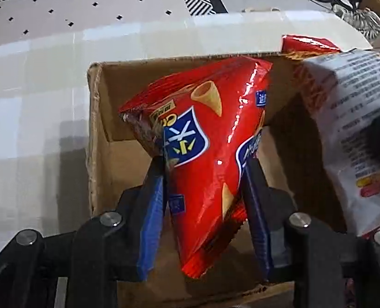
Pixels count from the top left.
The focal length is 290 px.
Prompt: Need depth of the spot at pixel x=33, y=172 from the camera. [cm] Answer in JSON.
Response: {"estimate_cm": 28.3}

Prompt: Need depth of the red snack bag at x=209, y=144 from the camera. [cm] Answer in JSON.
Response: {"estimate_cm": 11.0}

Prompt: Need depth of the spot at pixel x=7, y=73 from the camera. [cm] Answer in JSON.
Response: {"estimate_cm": 33.8}

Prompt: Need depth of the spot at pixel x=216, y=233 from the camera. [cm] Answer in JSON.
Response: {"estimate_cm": 10.5}

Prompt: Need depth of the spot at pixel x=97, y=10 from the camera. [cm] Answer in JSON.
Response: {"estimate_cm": 127.5}

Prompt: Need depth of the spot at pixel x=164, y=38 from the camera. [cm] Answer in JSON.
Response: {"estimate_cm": 37.2}

